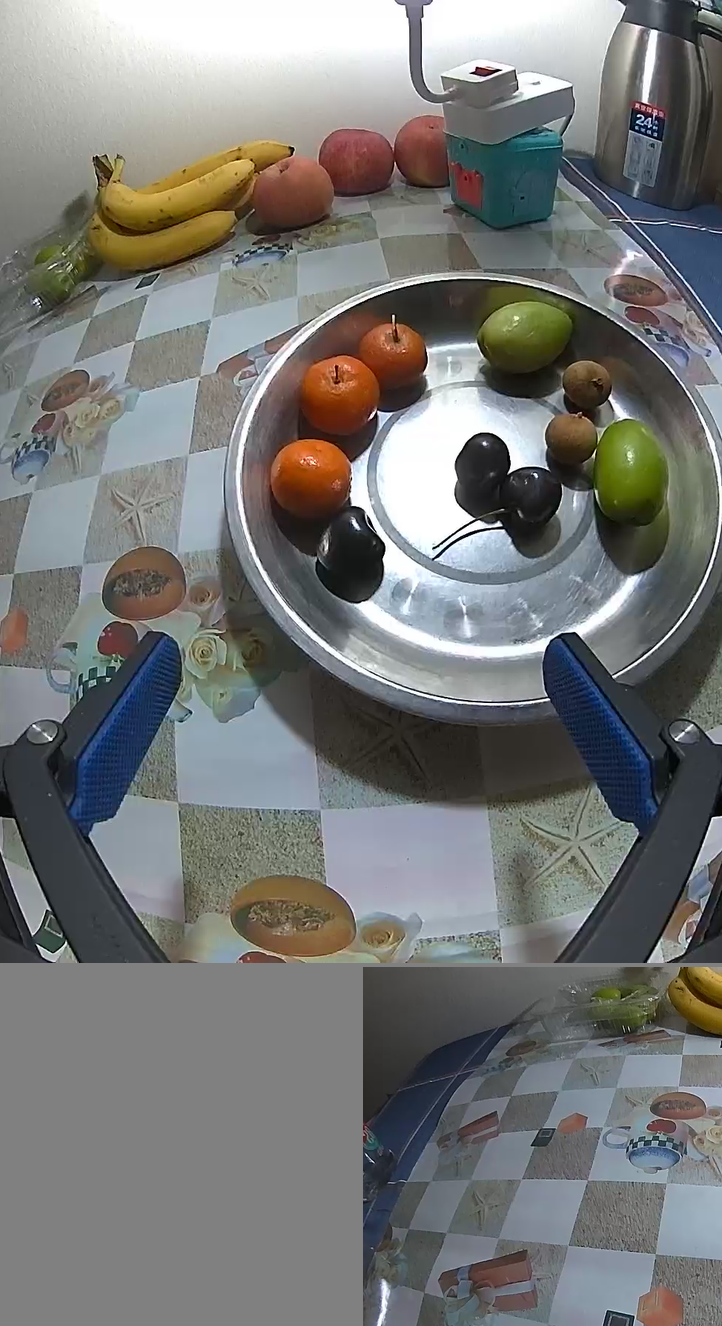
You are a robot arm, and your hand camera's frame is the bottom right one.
(1) which is deeper the spot at (504, 1301) or the spot at (545, 1058)
Solution: the spot at (545, 1058)
(2) From this vantage point, how far off is the spot at (530, 1081) (cm)?
Solution: 41.5 cm
(3) Give the depth of the spot at (690, 1002) relative to the camera. [cm]
Solution: 36.1 cm
(4) Please tell me the depth of the patterned table at (641, 1211) as seen from the camera. [cm]
Solution: 23.0 cm
(5) Looking at this photo, what's the depth of the spot at (640, 1257) (cm)?
Solution: 20.5 cm
(6) How far off is the spot at (526, 1095) from whoever took this picture (cm)?
Solution: 39.7 cm
(7) What's the z-distance of the spot at (654, 1091) from the camera (cm)?
Solution: 31.7 cm
(8) Estimate how far the spot at (526, 1095) lies from the patterned table at (641, 1211) in the physical scene. [cm]
Solution: 22.3 cm
